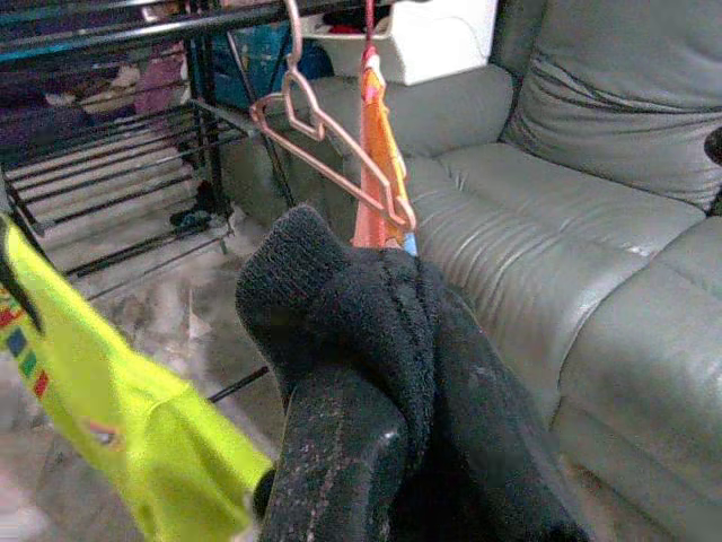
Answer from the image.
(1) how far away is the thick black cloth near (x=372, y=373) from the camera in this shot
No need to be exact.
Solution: Its depth is about 3 inches.
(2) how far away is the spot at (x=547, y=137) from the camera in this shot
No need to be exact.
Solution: Its depth is about 41 inches.
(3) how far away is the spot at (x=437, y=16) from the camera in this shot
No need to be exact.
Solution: Its depth is about 39 inches.
